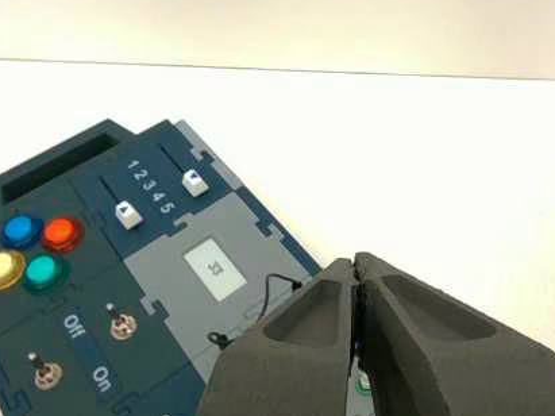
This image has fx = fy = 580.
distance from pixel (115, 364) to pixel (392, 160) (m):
0.328
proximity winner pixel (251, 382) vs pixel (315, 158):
pixel (251, 382)
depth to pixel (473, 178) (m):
0.552
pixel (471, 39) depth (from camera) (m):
0.603
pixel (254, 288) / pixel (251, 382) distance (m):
0.334
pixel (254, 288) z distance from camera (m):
0.409
